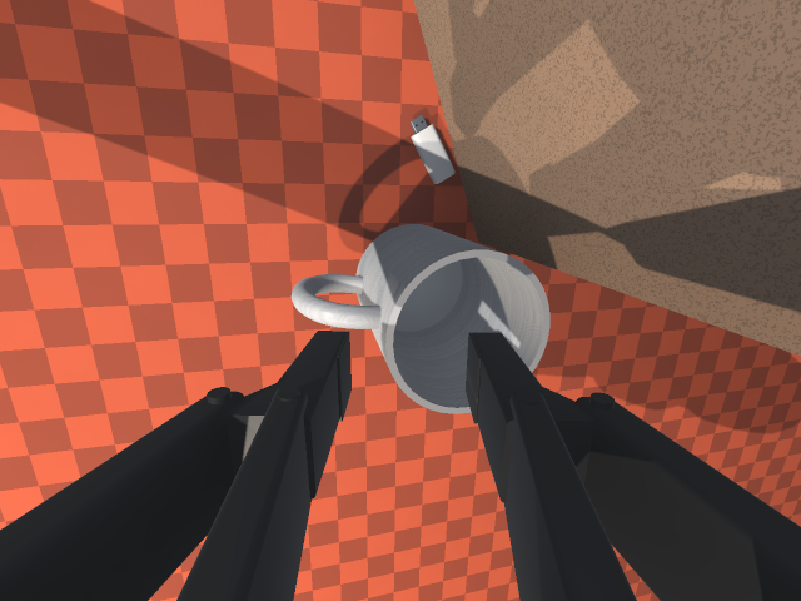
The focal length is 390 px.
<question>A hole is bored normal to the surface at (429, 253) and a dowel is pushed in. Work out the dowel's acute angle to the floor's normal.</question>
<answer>90°.</answer>
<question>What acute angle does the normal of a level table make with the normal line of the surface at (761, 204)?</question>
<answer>90°.</answer>
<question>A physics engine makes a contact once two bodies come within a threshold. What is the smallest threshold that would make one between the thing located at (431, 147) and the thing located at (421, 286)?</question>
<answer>2.5 cm.</answer>
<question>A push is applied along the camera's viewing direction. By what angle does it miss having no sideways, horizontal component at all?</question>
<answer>22°.</answer>
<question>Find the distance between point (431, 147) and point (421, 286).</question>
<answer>8.2 cm.</answer>
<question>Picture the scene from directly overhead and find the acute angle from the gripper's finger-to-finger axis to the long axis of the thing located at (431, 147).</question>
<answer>60°.</answer>
